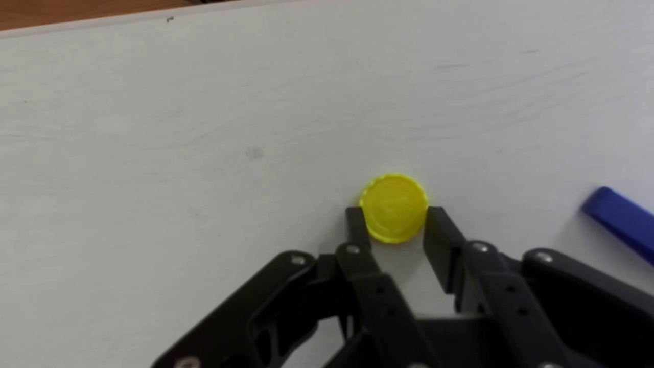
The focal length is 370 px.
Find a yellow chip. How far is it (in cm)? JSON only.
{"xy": [394, 197], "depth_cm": 16.8}
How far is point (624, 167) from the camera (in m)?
0.173
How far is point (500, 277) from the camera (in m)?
0.103
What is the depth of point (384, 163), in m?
0.172
